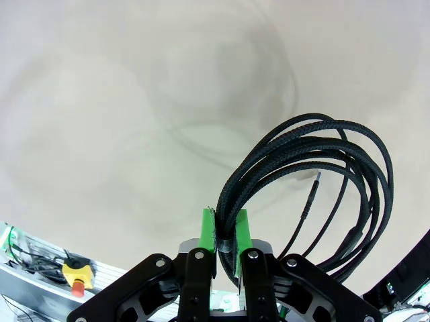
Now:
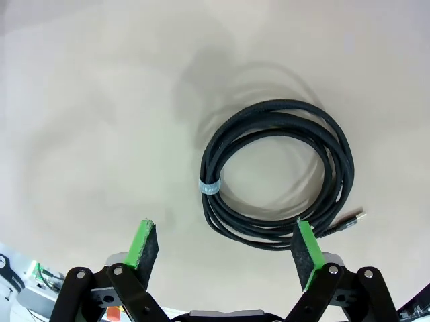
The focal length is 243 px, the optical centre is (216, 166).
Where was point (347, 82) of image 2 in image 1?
[262, 20]
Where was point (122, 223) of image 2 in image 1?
[72, 163]
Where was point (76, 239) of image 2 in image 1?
[34, 186]
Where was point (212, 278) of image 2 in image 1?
[157, 228]
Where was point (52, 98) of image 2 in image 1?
[24, 48]
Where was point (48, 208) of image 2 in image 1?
[12, 154]
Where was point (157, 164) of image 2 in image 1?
[100, 98]
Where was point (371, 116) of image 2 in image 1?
[290, 51]
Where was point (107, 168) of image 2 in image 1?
[61, 106]
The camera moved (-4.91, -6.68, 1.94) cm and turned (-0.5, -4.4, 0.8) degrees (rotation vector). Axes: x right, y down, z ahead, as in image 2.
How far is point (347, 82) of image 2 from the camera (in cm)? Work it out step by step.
In image 1: (262, 20)
Lens distortion: too large to triangulate
Estimated depth ≈ 16.2 cm
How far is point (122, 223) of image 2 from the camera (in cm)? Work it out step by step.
In image 1: (72, 163)
Lens distortion: too large to triangulate
Estimated depth ≈ 24.9 cm
